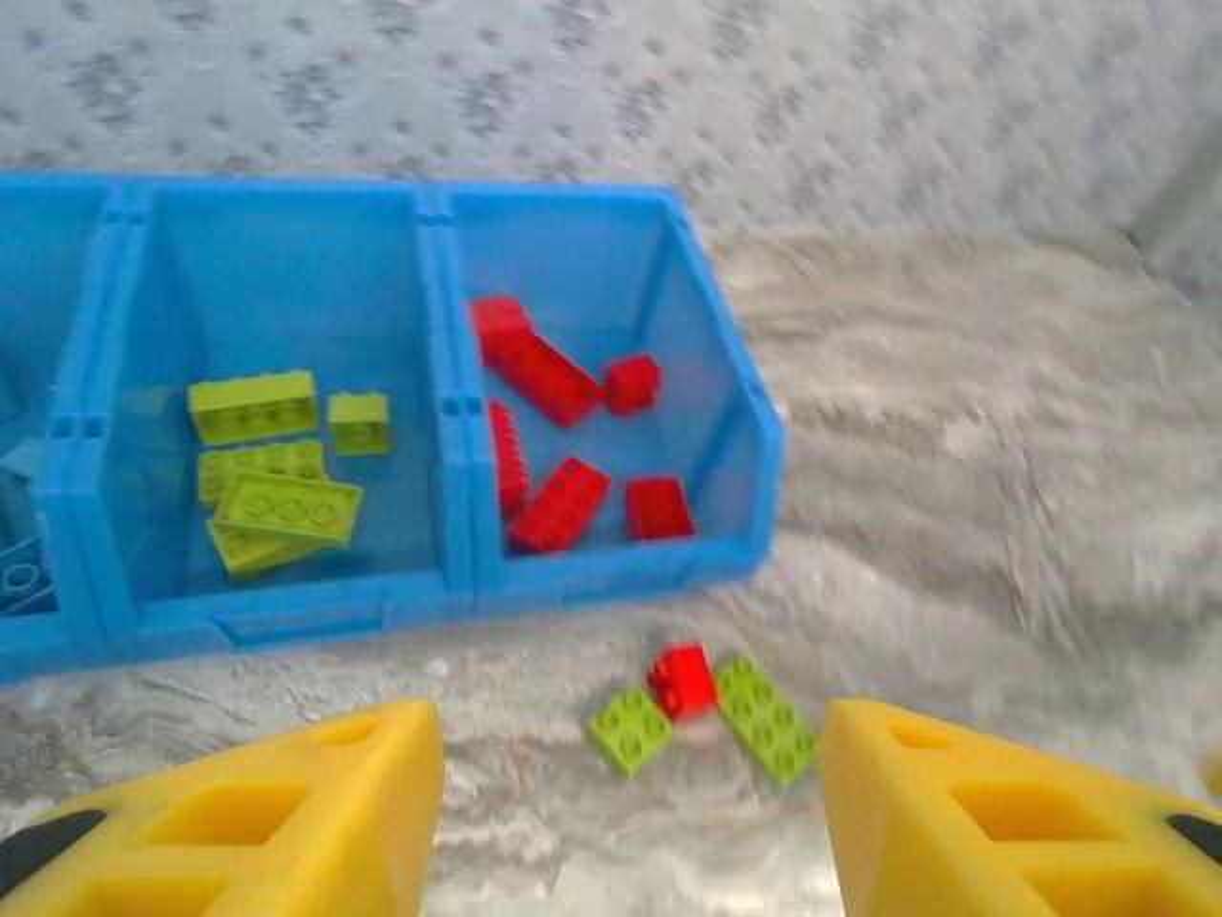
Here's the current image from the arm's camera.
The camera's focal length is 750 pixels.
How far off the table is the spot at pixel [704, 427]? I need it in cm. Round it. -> Its height is 6 cm.
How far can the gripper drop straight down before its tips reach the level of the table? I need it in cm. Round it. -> I'd estimate 29 cm.
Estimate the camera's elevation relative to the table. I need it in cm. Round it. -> The camera is at 38 cm.
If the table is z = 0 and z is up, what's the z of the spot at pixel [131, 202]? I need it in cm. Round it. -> Its height is 11 cm.
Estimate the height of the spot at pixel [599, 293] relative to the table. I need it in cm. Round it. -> Its height is 4 cm.
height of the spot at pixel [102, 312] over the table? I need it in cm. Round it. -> It's 11 cm up.
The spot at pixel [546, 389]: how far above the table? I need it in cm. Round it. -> It's 2 cm up.
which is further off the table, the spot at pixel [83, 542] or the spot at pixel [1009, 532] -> It's the spot at pixel [83, 542].
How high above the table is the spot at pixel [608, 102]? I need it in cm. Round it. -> It's 10 cm up.
